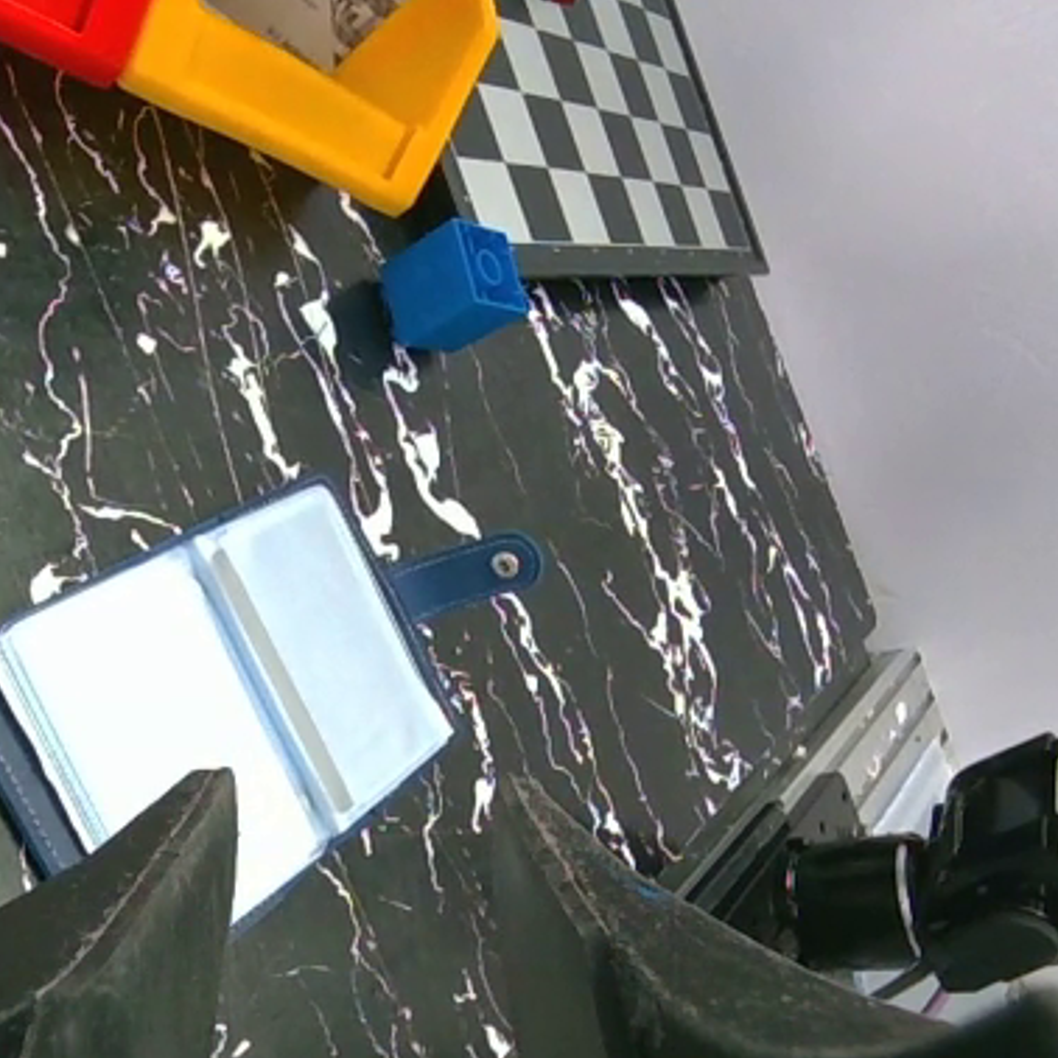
Edge to edge, the small blue block spans five centimetres.
From the lens, the small blue block is about thirty-nine centimetres away.
The z-distance from the camera to the yellow bin is thirty-five centimetres.
